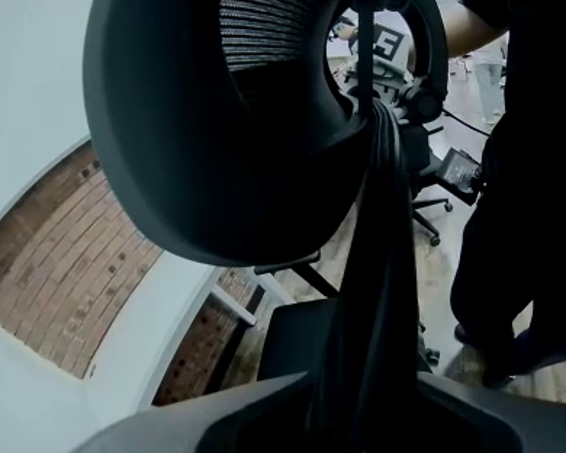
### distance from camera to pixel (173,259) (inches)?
The depth is 41.2 in.

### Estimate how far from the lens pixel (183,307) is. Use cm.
About 68.0 cm from the camera.

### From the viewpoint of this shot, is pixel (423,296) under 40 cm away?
nope

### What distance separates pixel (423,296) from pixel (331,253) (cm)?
Estimated: 80.8 cm.

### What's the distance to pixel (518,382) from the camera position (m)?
0.387 m.

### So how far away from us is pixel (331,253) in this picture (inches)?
Approximately 65.6 in.

